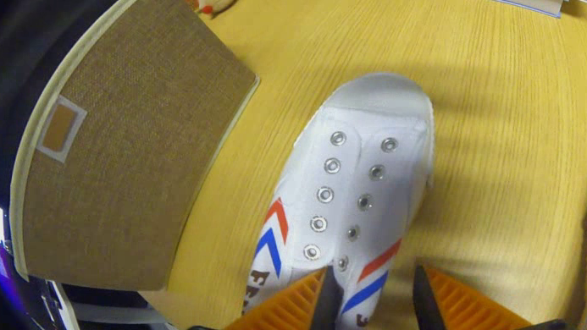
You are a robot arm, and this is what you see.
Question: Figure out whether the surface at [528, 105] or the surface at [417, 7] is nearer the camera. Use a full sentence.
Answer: Between the surface at [417, 7] and the surface at [528, 105], the one closer to the camera is the surface at [528, 105].

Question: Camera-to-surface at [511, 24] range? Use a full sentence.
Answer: The distance from the camera to the surface at [511, 24] comes out to 6.9 in.

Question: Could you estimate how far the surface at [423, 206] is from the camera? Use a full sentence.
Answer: Judging by eye, the surface at [423, 206] is 6.4 in from the camera.

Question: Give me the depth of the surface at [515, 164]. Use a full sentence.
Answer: In camera coordinates, the surface at [515, 164] has a depth of 5.5 in.

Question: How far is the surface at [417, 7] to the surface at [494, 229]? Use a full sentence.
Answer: Going straight from the surface at [417, 7] to the surface at [494, 229] covers 10.6 in.

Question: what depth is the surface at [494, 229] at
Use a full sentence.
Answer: The range from the camera to the surface at [494, 229] is 5.2 in.

